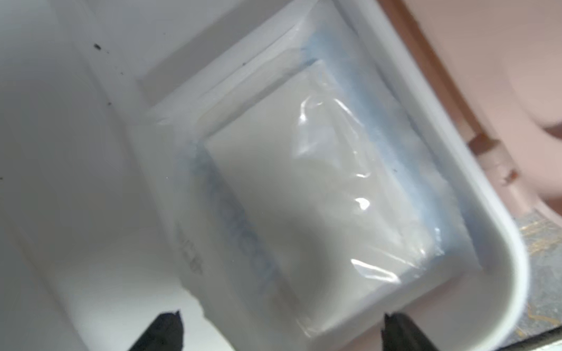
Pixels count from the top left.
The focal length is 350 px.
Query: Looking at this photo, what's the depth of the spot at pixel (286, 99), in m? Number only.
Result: 0.125
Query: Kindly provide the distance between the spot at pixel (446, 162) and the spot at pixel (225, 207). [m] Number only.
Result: 0.078
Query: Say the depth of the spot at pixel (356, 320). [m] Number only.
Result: 0.136
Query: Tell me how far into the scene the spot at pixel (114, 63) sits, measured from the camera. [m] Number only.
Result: 0.128
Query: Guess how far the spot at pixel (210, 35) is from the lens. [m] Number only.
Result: 0.122
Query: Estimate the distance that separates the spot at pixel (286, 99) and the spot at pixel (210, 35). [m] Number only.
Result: 0.035
